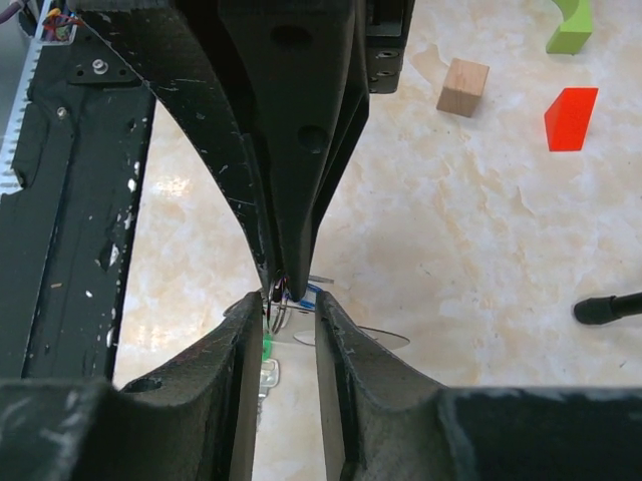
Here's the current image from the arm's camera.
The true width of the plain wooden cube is 1 inch.
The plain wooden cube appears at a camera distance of 13 inches.
